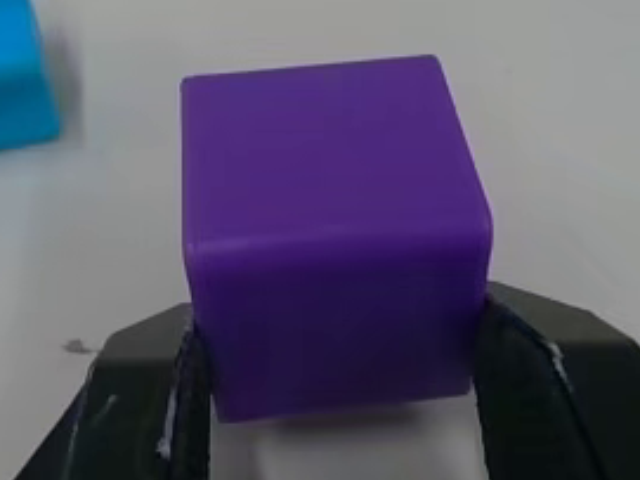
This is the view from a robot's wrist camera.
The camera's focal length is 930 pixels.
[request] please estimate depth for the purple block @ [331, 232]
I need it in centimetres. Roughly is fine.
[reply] 9 centimetres
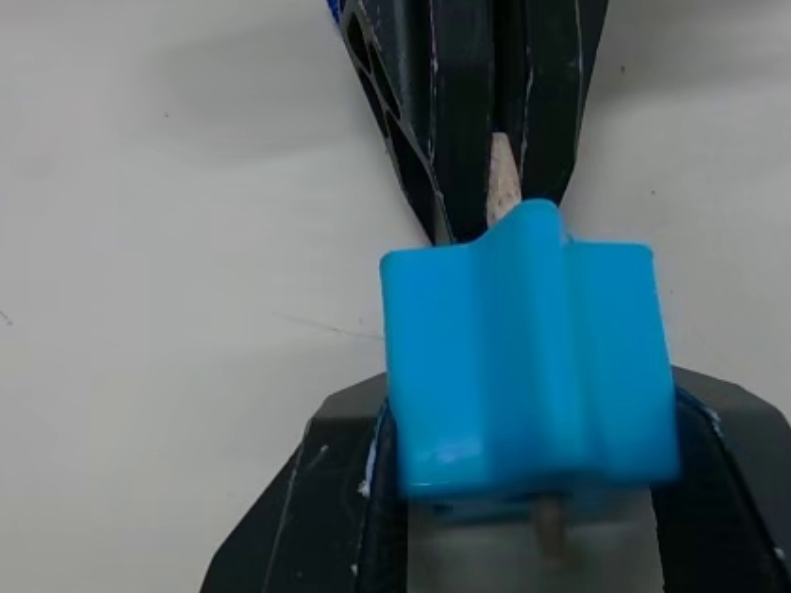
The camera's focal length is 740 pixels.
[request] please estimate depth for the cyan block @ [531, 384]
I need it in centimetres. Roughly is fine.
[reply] 7 centimetres
